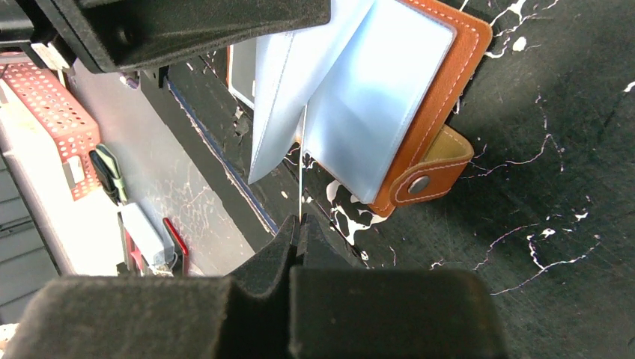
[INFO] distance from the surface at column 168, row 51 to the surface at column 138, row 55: 0.4 inches
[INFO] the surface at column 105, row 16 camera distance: 4.0 inches
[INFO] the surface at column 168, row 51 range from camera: 4.4 inches
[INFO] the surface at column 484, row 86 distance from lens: 5.0 inches
